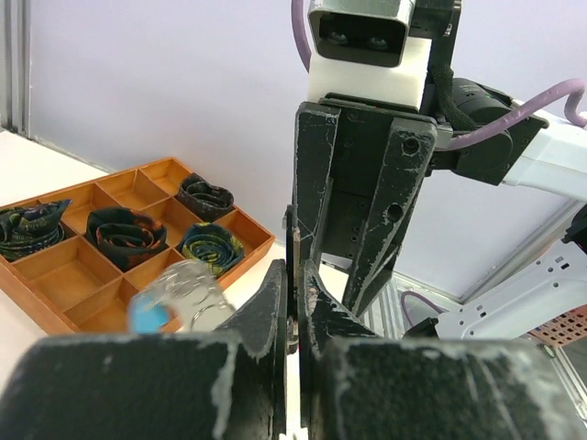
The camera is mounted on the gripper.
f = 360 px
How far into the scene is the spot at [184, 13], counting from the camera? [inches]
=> 21.6 in
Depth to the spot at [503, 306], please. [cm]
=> 43.1 cm
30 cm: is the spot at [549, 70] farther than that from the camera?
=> yes
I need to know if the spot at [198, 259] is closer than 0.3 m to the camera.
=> no
